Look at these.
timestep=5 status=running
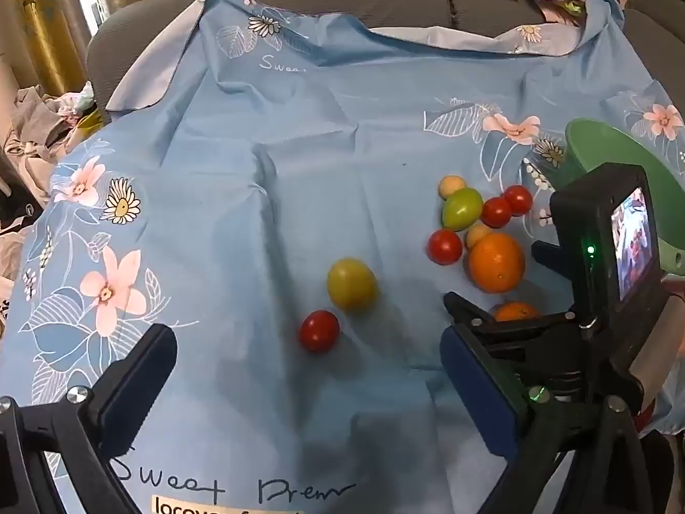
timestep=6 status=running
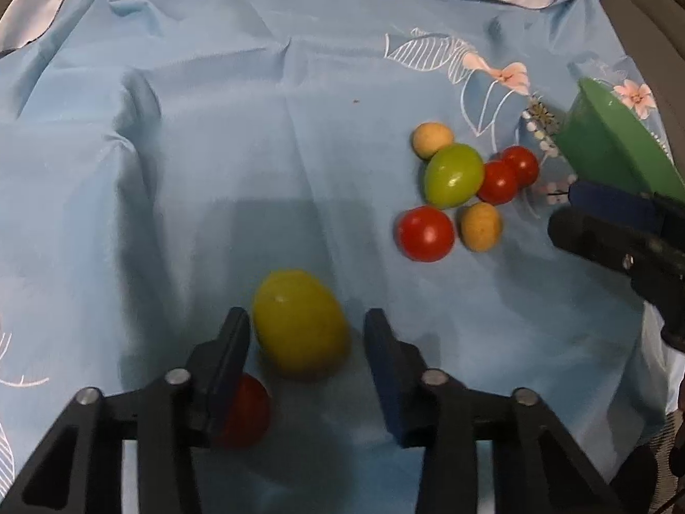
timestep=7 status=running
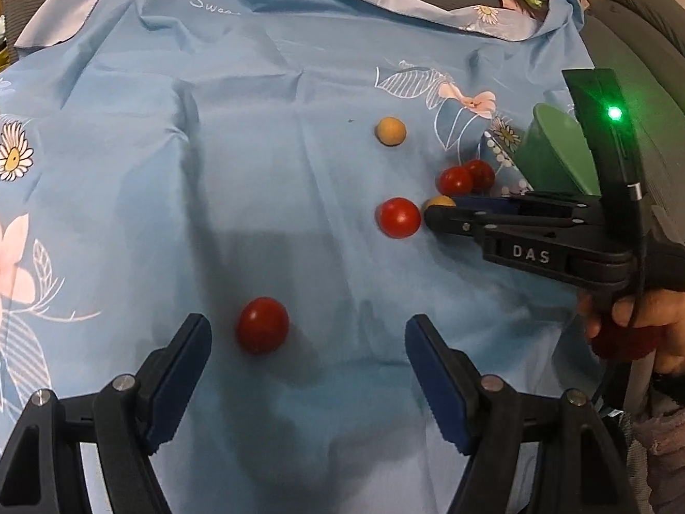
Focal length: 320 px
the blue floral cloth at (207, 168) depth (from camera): 22 centimetres
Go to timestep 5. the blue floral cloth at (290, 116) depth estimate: 35 centimetres
